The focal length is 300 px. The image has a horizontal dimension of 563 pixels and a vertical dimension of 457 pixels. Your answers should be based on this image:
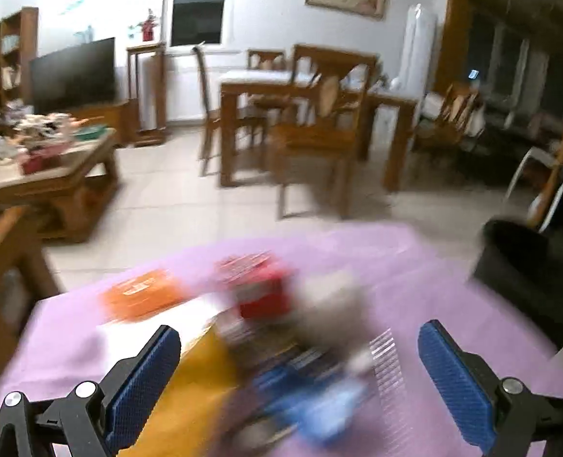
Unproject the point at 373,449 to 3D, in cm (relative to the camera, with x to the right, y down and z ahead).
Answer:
(6.2, 15.3, 16.0)

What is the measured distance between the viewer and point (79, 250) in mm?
1407

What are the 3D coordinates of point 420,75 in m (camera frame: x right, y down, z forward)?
(1.592, -1.823, 2.911)

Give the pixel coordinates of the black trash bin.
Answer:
(528,278)

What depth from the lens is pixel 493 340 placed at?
0.776 feet

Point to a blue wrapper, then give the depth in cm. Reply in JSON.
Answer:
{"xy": [315, 404], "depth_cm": 18.8}

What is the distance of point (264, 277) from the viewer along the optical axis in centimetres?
20.7

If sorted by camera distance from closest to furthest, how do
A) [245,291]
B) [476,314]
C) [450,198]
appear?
[245,291]
[476,314]
[450,198]

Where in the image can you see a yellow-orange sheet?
(179, 410)

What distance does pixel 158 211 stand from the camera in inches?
70.47

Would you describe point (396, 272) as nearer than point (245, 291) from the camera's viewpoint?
No

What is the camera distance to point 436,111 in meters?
2.80

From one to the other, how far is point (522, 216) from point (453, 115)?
1.20 metres

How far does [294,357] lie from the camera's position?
0.22 m

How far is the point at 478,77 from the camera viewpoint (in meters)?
3.29

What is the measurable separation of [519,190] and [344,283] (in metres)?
3.78

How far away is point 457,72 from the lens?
3.03 meters

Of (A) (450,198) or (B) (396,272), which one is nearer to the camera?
(B) (396,272)

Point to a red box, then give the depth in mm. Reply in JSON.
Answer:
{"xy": [264, 293], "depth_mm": 208}

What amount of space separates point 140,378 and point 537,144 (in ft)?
14.02

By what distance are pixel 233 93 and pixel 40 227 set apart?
147.2cm

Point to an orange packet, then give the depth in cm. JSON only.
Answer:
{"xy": [140, 293], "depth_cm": 26.1}
